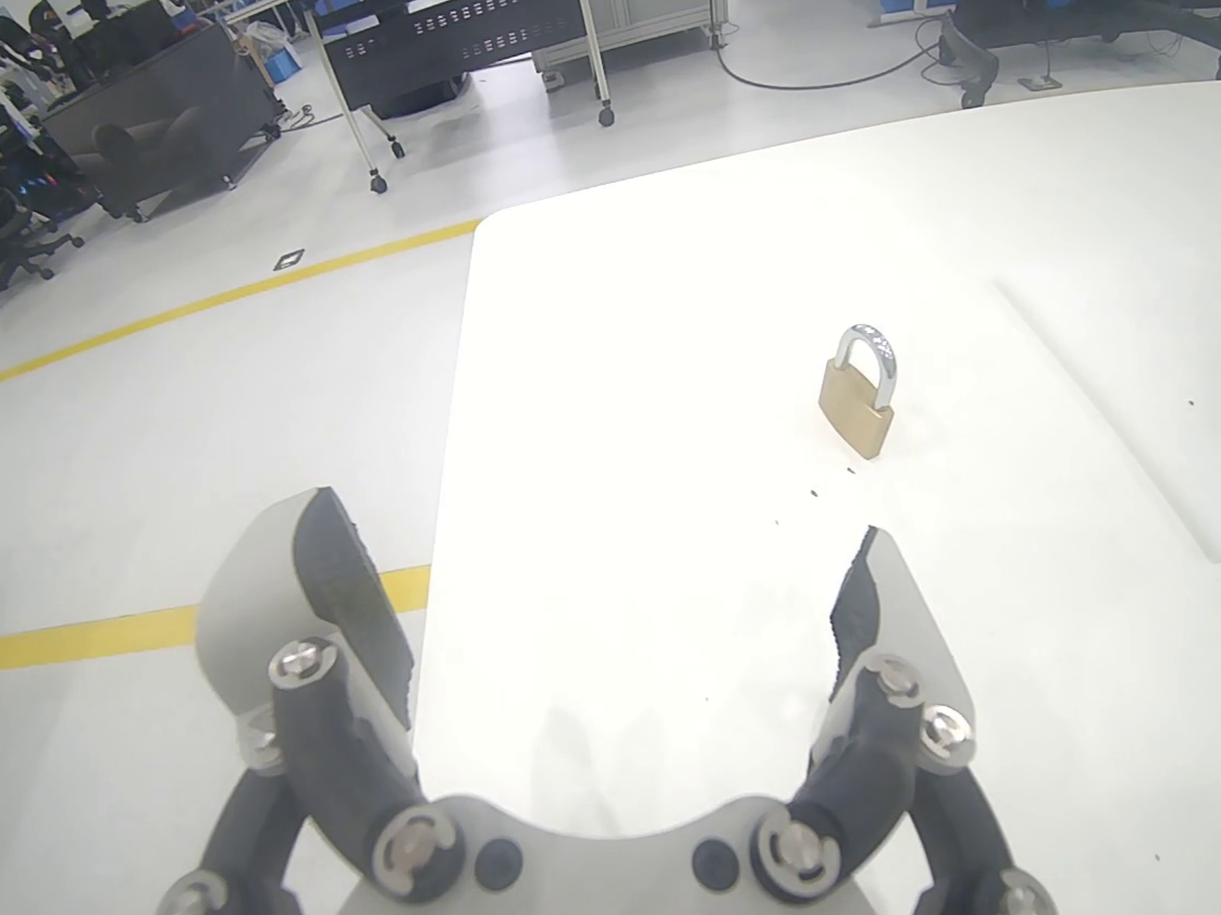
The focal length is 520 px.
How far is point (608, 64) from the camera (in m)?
2.734
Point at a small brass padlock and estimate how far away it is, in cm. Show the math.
Position in the image: (859, 396)
Edges: (823, 381), (891, 398)
Size in the image = sqrt((891 - 823)**2 + (398 - 381)**2) = 70 px
True size ~ 3.5 cm
Depth = focal length * true size / size in the image = 520 * 3.5 / 70 = 26.0 cm
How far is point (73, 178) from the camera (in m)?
3.635
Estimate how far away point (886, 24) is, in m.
2.297
